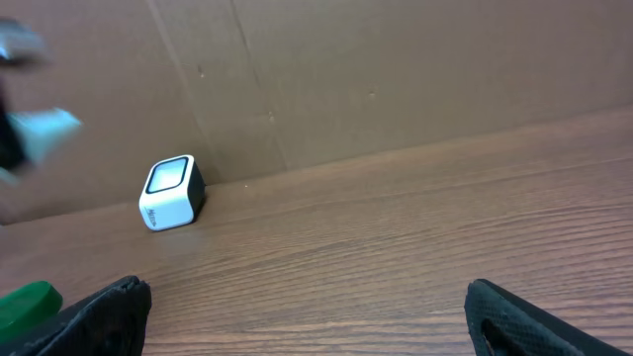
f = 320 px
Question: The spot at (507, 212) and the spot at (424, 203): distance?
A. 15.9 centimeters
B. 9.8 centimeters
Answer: B

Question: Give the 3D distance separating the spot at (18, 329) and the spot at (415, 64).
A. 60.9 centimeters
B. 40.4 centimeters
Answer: A

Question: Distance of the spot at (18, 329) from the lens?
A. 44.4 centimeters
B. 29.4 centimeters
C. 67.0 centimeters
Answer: B

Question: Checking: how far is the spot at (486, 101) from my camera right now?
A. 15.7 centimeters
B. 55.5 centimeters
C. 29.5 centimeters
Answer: B

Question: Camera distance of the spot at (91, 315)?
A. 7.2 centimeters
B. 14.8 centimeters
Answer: A

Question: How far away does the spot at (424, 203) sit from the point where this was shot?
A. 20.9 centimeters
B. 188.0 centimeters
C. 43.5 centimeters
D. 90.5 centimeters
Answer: C

